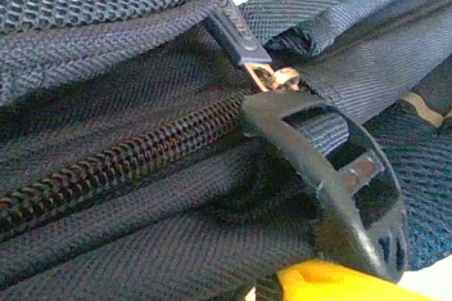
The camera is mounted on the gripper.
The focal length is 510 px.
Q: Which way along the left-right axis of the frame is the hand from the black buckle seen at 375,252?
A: left
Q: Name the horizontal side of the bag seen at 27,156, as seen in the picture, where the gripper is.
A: right
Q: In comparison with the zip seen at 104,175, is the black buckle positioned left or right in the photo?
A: right
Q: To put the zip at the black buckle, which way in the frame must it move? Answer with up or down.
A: down
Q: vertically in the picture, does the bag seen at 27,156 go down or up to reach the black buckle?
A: down
